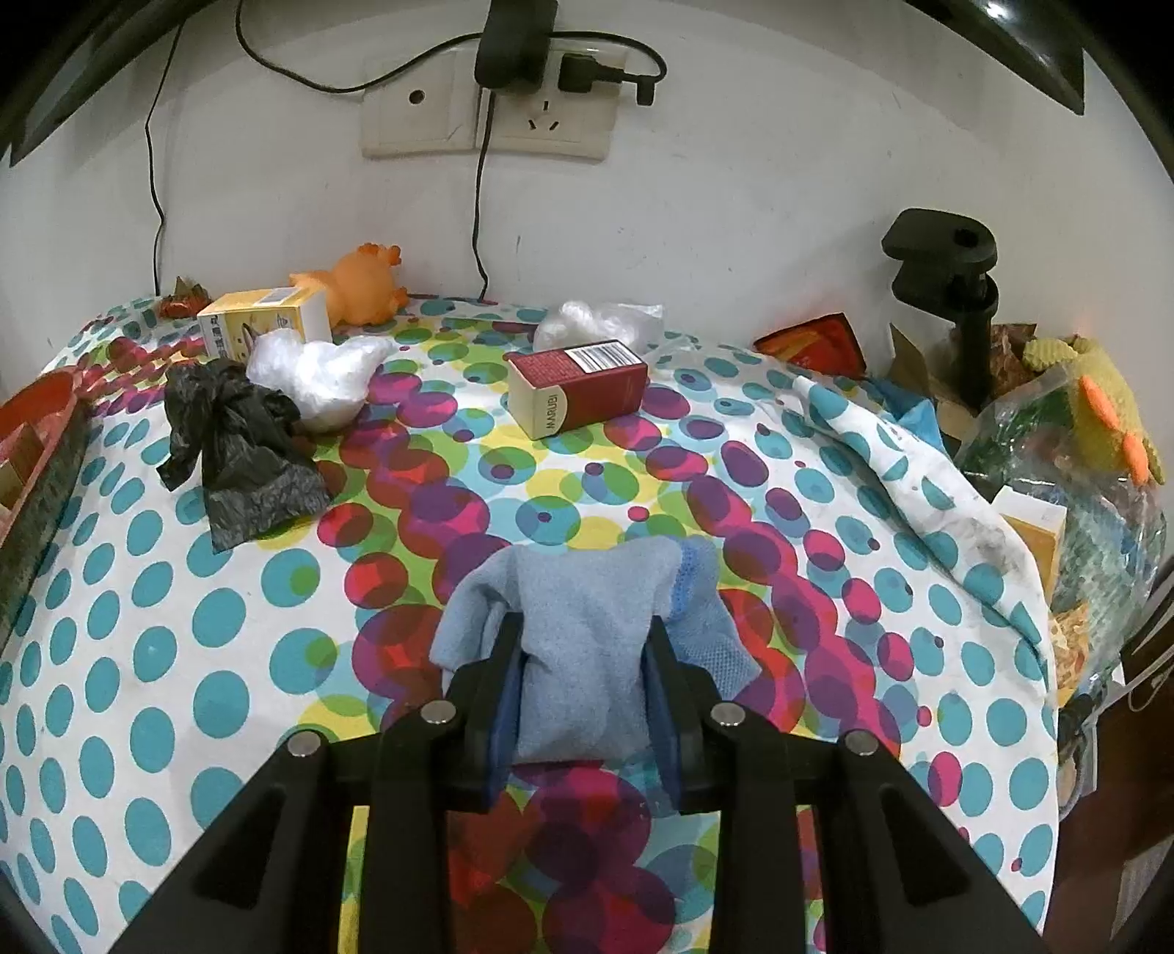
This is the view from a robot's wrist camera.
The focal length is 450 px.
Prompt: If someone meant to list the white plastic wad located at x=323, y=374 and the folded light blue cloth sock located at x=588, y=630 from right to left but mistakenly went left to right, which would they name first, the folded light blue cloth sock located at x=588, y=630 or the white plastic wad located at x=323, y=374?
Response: The white plastic wad.

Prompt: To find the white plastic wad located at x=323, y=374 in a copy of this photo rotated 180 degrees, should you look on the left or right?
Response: Right.

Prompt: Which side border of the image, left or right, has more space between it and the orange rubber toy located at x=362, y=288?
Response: Right.

